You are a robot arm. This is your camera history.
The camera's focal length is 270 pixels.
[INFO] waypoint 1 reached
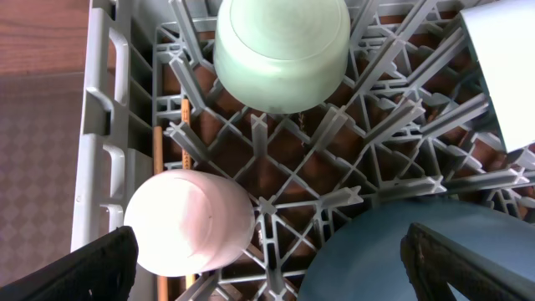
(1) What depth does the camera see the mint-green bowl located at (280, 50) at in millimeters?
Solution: 188 millimeters
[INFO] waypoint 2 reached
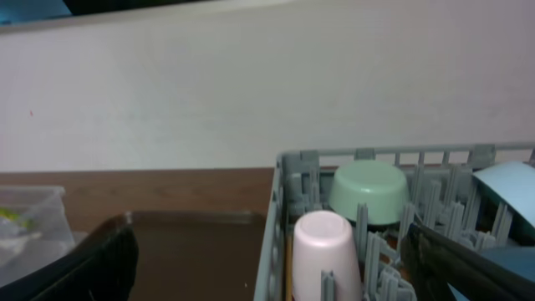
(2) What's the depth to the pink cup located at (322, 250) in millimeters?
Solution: 251 millimeters
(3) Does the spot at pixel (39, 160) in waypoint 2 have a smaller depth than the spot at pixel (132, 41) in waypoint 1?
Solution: no
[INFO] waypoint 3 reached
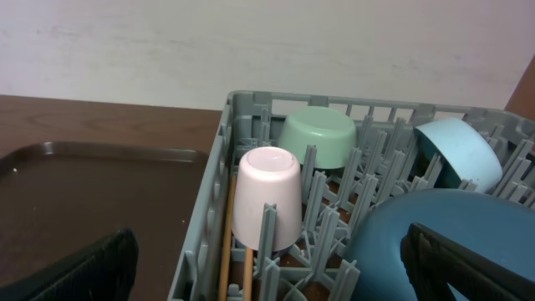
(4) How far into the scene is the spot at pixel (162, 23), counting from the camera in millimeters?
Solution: 534 millimeters
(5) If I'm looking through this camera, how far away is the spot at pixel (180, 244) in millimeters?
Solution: 293 millimeters
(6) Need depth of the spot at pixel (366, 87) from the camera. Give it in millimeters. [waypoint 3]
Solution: 596 millimeters
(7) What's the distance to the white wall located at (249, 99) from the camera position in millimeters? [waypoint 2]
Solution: 611 millimeters
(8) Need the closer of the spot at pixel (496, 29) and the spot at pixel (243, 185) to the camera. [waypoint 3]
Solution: the spot at pixel (243, 185)
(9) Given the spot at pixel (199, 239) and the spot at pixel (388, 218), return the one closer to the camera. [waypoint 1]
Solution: the spot at pixel (199, 239)
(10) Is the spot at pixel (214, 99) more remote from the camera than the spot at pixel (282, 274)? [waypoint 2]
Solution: yes
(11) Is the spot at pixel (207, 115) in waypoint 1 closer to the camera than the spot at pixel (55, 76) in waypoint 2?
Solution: yes
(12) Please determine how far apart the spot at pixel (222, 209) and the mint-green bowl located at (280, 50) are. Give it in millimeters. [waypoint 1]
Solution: 114 millimeters
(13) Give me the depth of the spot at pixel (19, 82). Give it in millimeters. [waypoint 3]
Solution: 591 millimeters
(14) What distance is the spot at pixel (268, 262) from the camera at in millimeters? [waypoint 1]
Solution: 226 millimeters
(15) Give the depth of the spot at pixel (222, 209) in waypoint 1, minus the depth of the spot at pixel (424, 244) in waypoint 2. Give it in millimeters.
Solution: 67 millimeters
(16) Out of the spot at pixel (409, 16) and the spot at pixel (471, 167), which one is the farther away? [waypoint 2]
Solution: the spot at pixel (409, 16)
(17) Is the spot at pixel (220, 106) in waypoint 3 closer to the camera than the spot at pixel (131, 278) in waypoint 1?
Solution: no
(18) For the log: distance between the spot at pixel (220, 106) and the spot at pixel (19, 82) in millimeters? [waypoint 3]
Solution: 446 millimeters
